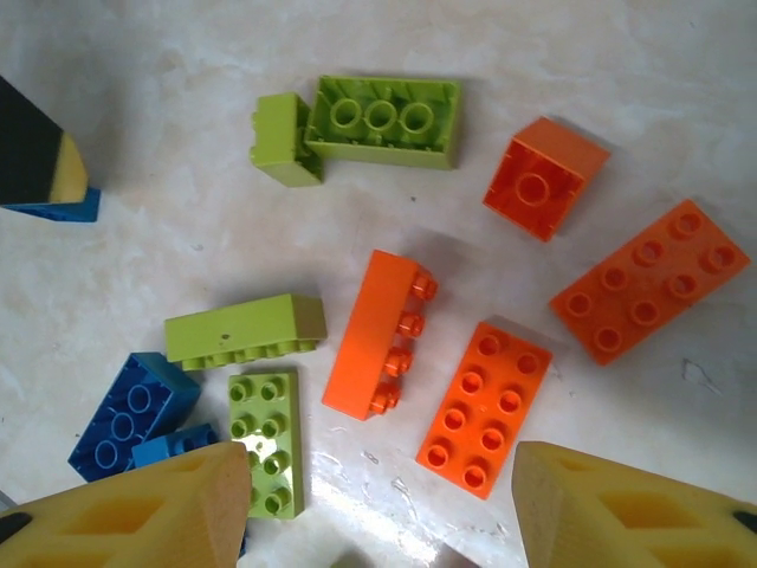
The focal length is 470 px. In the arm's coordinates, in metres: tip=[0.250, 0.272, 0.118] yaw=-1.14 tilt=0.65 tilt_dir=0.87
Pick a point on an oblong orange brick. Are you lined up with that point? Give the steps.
Oblong orange brick: at (485, 408)
Going straight down, the gripper lands at: (455, 408)
Gap right in the picture ≈ 0.011 m
Gap up in the picture ≈ 0.000 m
Picture right, in the arm's axes = (cos(yaw), sin(yaw)) = (cos(-1.14), sin(-1.14)) = (0.418, -0.909)
Picture up, in the arm's axes = (-sin(yaw), cos(yaw)) = (0.909, 0.418)
Move = gap right × picture right + gap up × picture up = 0.011 × (0.418, -0.909) + 0.000 × (0.909, 0.418) = (0.005, -0.010) m
New position = tip + move = (0.250, 0.272) + (0.005, -0.010) = (0.255, 0.262) m
Length of the move = √(0.005² + (-0.010)²) = 0.011 m
Lined up (within 0.02 m)? 0.011 < 0.02, so yes
